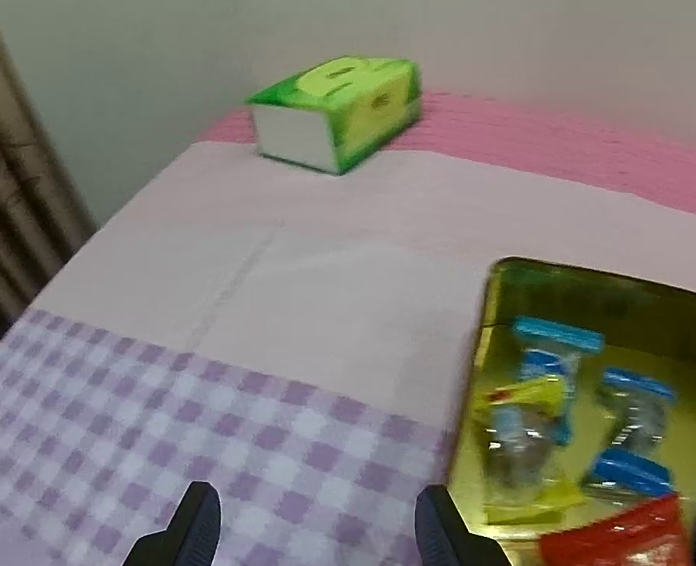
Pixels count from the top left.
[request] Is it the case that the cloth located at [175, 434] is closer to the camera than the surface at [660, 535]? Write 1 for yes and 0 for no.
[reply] 0
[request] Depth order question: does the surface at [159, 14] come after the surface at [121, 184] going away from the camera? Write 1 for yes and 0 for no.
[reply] 0
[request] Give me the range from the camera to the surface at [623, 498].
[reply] about 0.158m
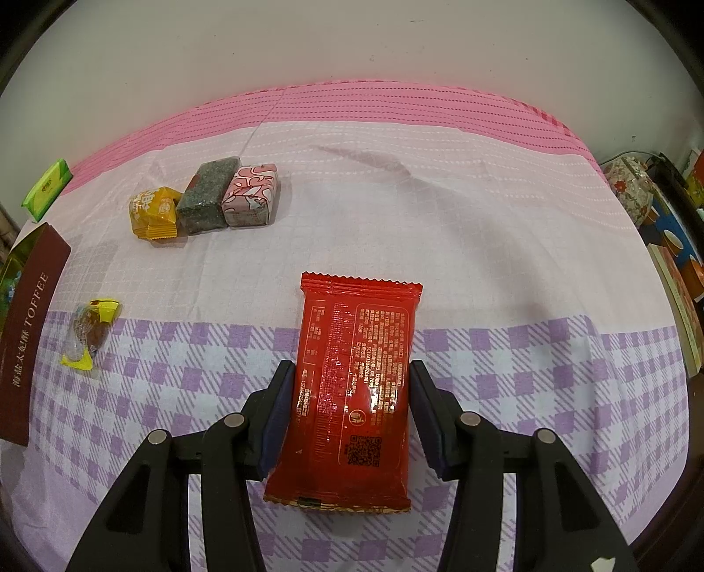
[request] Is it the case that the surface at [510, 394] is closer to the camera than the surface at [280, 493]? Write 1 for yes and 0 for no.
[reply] 0
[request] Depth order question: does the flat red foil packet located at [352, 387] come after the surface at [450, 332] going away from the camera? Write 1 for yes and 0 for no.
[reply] 0
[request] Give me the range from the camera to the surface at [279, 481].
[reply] about 0.089m
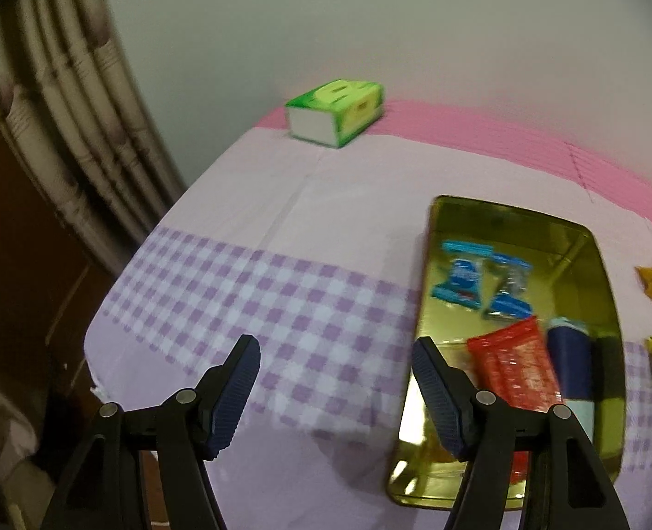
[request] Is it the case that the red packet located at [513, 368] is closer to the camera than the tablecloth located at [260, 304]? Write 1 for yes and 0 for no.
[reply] 1
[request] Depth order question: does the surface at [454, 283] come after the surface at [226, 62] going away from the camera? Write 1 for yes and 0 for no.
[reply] 0
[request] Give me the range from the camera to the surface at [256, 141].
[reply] about 0.418m
